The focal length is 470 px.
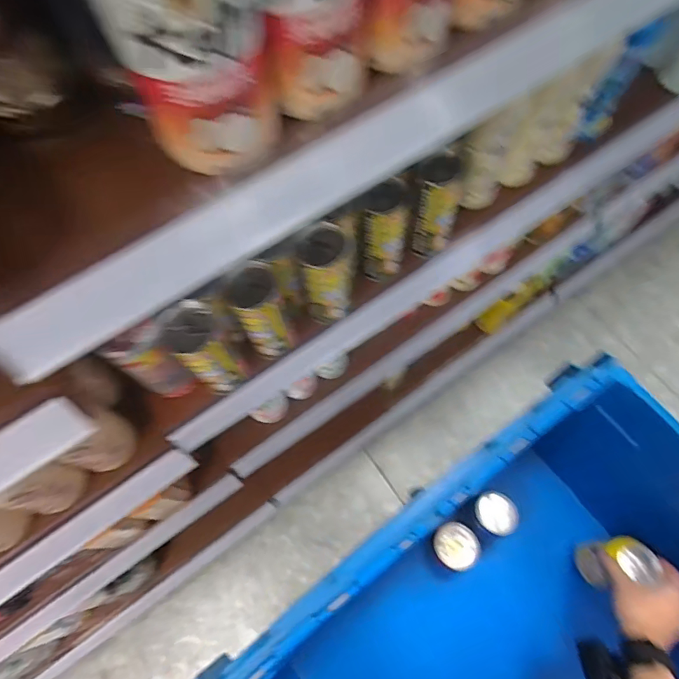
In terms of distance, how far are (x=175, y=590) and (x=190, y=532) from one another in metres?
0.14

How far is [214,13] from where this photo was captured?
0.20m

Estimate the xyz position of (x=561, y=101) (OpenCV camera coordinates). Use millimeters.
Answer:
(249, -267, 526)

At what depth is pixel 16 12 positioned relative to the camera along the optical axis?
239 mm

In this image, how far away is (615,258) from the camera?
1.31 meters

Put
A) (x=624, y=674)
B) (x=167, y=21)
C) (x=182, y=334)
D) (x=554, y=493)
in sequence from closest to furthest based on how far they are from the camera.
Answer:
(x=167, y=21) → (x=182, y=334) → (x=624, y=674) → (x=554, y=493)

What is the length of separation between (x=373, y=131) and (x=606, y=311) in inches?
50.70

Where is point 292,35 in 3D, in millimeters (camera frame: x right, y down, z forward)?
(-25, -159, 245)

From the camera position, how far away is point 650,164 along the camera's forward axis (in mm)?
923

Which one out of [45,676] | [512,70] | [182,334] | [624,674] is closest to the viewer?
[512,70]

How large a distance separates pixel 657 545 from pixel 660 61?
0.69m

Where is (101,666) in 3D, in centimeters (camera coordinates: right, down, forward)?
(-53.8, 73.9, 105.8)

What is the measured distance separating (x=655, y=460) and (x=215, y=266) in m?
0.57

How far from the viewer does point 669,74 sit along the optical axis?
69.7 cm

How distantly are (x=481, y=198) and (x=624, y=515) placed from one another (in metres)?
0.49

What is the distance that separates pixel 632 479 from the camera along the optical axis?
624 mm

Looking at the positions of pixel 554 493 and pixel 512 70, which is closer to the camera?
pixel 512 70

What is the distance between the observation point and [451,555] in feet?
2.14

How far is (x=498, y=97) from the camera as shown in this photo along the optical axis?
0.36 m

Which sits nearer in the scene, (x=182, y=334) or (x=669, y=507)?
(x=182, y=334)

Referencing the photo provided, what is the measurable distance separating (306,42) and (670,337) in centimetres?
144.6

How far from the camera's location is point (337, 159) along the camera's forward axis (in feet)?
1.01

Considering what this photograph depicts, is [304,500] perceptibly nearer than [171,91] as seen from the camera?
No
